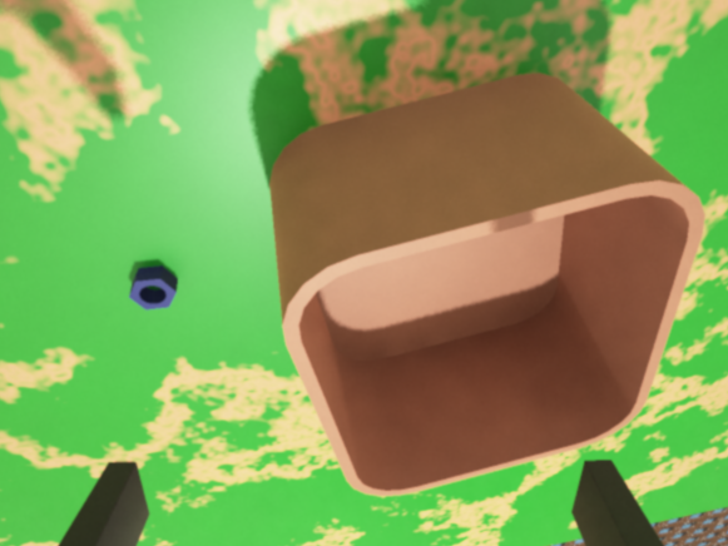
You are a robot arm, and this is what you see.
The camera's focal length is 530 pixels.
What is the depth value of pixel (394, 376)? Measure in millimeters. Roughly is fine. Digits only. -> 268
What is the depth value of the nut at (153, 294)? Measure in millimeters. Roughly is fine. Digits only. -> 220
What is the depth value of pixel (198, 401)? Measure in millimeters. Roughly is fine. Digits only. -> 277
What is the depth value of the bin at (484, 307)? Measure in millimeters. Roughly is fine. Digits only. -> 265
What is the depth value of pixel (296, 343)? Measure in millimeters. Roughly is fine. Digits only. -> 152
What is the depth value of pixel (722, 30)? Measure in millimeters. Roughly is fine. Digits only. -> 191
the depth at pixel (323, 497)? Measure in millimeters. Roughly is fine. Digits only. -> 374
